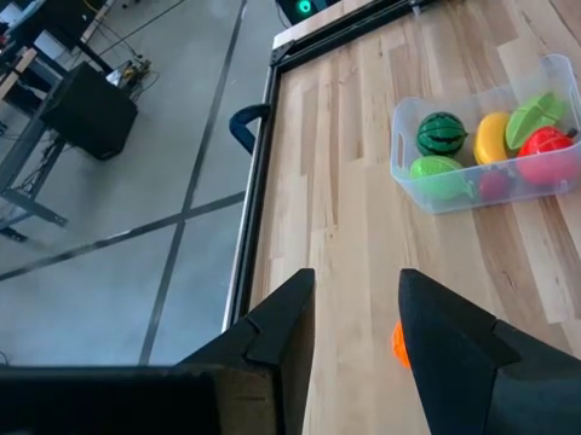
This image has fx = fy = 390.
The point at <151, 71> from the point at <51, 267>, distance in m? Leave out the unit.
2.15
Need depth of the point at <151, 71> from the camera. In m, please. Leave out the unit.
4.06
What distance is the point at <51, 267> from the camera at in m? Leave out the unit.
2.97
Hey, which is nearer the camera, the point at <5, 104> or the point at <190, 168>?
point at <190, 168>
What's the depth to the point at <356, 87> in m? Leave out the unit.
0.70
